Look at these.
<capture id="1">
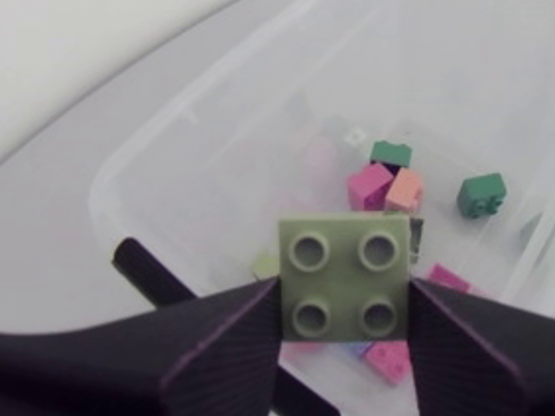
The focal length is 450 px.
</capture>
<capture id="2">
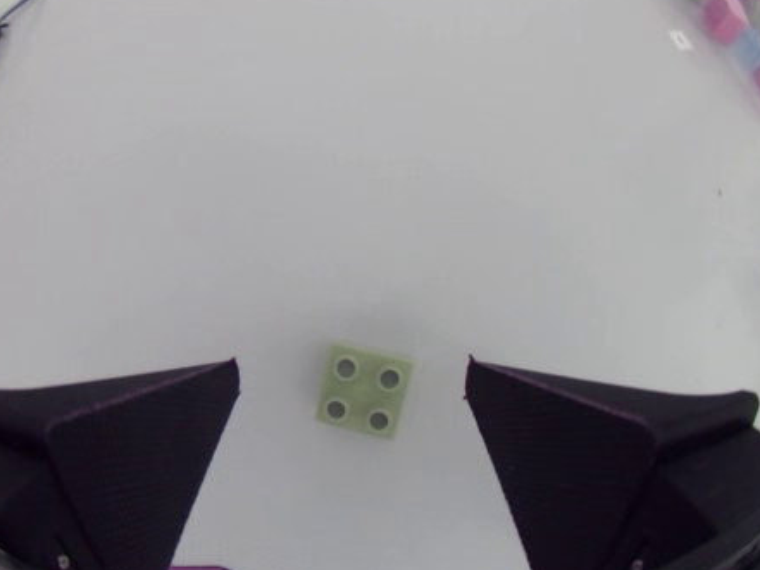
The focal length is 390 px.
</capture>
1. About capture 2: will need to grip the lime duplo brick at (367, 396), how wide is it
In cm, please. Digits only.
3
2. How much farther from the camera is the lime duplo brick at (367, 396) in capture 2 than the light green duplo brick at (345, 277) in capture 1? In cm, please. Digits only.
4
